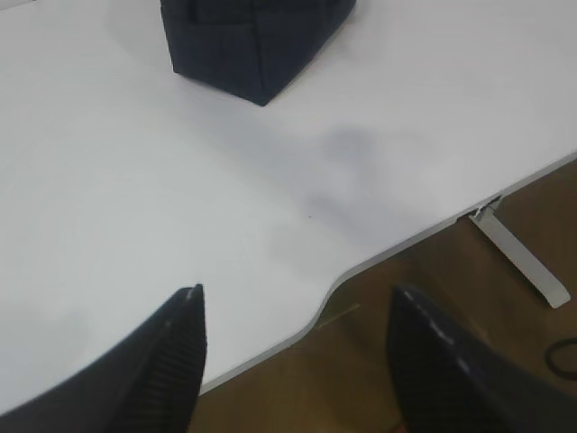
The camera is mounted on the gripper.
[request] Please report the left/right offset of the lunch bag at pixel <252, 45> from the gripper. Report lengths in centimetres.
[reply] left: 4.0
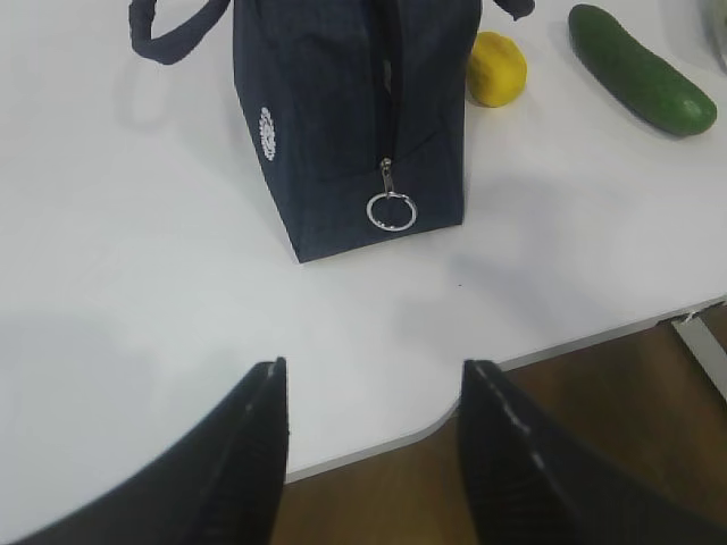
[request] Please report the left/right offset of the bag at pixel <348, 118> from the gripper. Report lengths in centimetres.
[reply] left: 1.4
